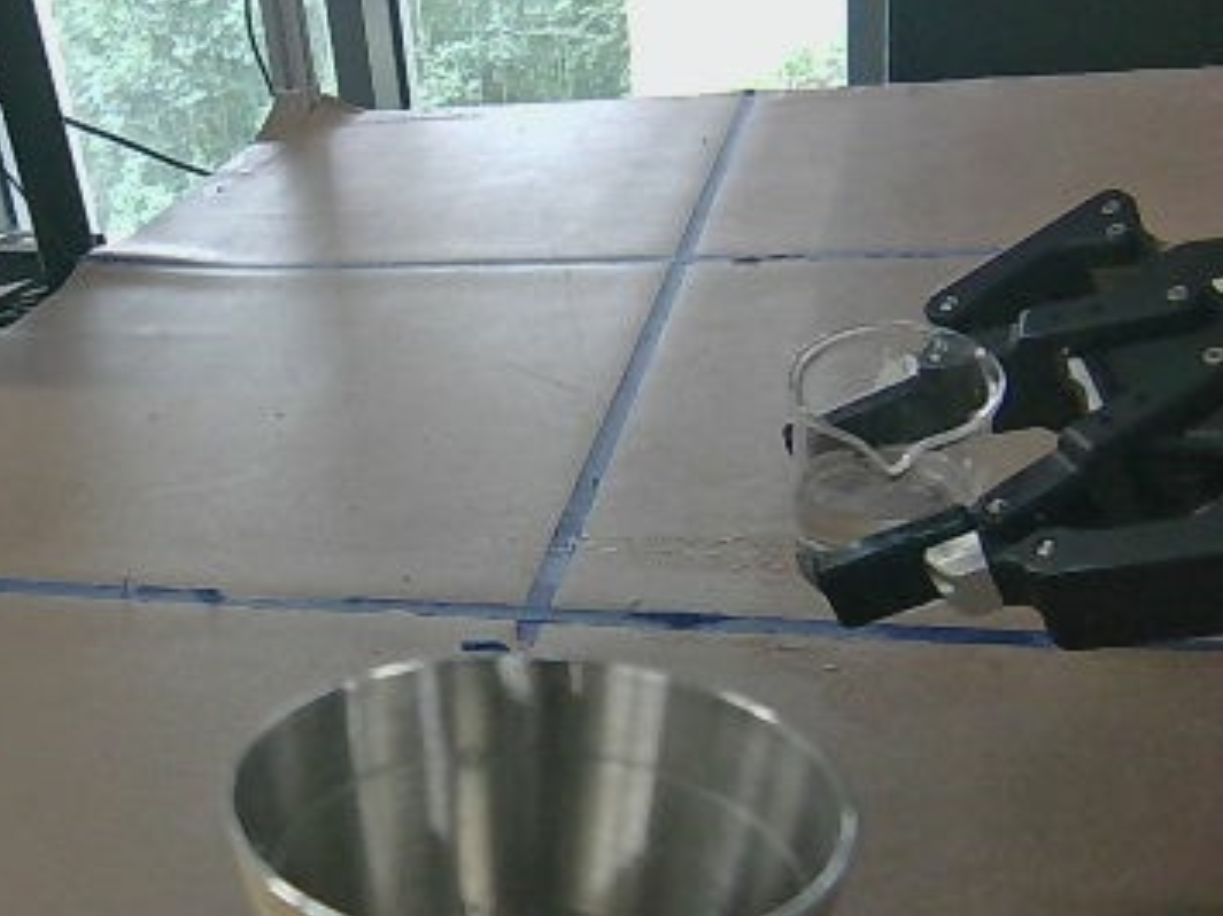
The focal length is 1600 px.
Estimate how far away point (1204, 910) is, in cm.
43.1
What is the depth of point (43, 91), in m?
1.126
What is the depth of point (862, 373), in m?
0.392
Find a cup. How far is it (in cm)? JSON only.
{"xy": [897, 397], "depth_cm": 36.2}
